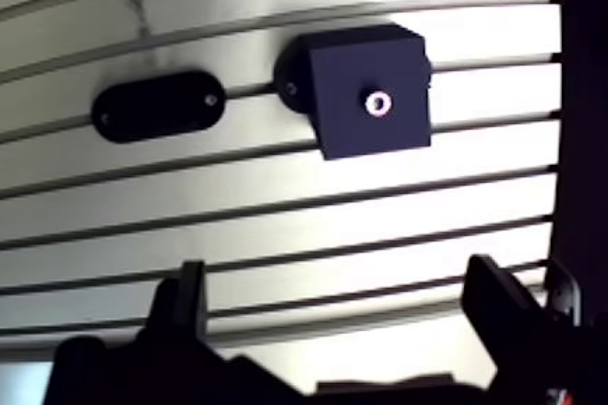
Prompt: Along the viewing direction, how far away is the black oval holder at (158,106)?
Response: Around 15.3 inches

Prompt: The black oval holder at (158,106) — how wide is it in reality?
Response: Around 1.9 inches

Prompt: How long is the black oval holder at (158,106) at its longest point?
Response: Around 4.2 inches

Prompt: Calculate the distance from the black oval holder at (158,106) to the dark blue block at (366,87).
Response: Around 6.1 inches

